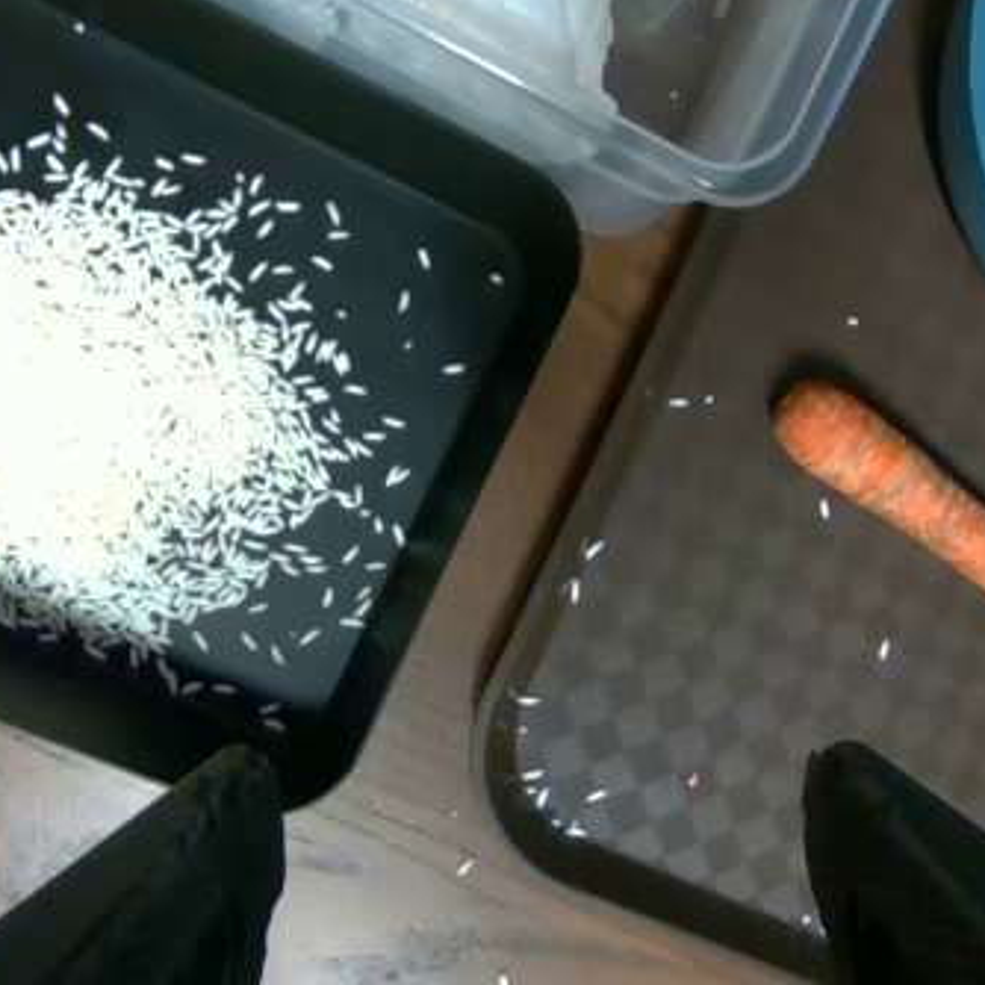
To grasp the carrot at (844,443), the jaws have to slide right.
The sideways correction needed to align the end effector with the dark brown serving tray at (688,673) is 5.0 cm right.
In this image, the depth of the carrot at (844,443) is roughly 29.8 cm.
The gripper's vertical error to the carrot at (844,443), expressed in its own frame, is 5.5 cm down.
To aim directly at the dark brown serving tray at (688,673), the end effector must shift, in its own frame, down.
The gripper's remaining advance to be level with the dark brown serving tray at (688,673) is 17.6 cm.
